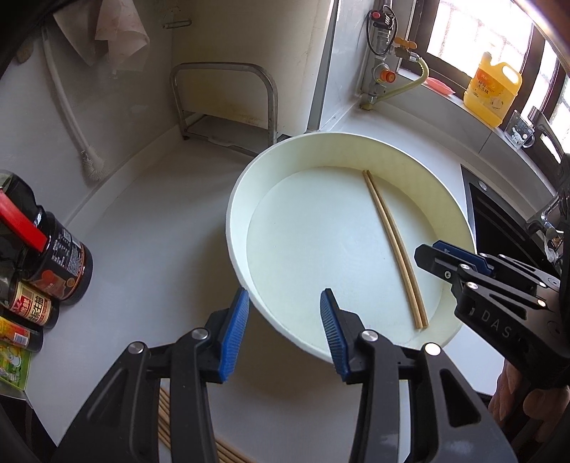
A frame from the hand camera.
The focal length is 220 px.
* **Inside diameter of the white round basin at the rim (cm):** 27.2
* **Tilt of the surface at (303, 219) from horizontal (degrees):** 0
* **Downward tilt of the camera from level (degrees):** 57
